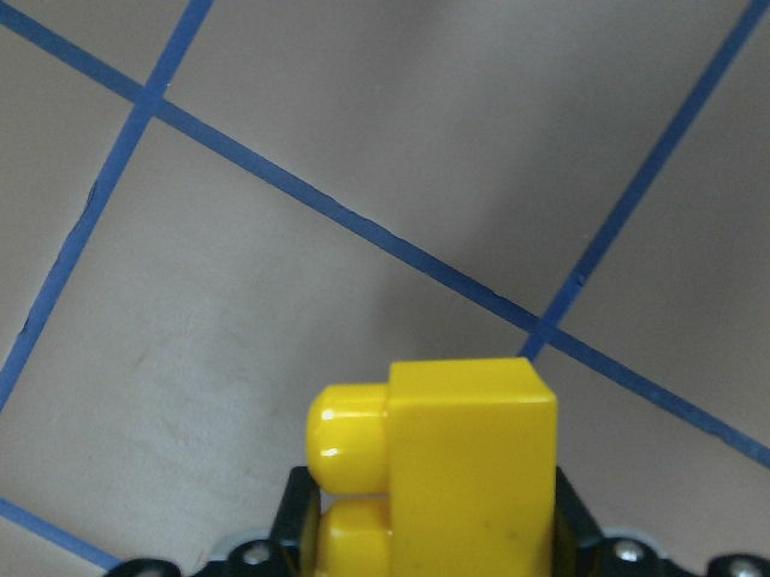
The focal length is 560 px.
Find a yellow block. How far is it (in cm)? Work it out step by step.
Pixel: (465, 464)
Opposite edges: (308, 467), (556, 467)
Apparent size = 556 - 308 = 248 px
Real size ≈ 5.9 cm
Depth = focal length × real size / apparent size = 560 × 5.9 / 248 = 13.3 cm
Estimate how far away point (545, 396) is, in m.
0.127
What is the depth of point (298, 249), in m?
0.295
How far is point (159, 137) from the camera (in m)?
0.287
